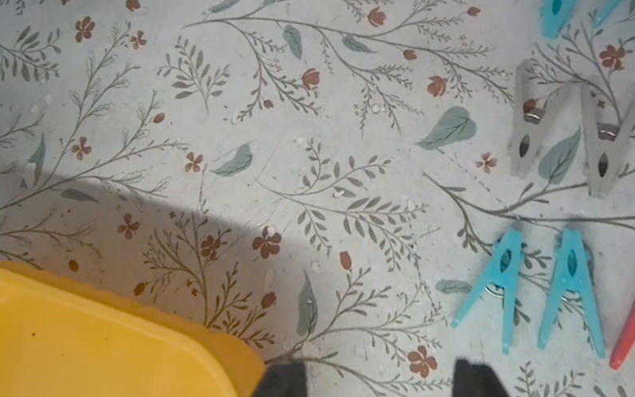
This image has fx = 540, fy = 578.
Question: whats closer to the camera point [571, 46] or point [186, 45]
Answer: Point [571, 46]

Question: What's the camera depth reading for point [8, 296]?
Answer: Roughly 38.3 cm

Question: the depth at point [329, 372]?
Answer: Roughly 31.4 cm

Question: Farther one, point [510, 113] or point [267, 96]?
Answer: Point [267, 96]

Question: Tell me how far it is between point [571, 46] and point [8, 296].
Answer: Roughly 37.6 cm

